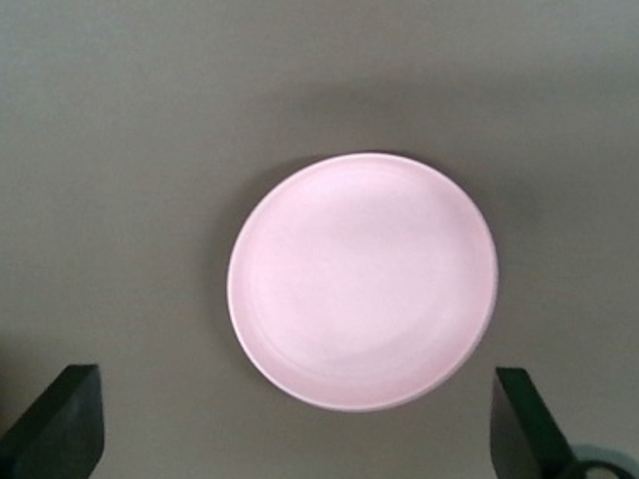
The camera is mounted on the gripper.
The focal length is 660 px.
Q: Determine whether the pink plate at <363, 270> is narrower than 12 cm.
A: Nope.
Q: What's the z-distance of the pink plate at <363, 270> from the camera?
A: It's about 50.6 cm away.
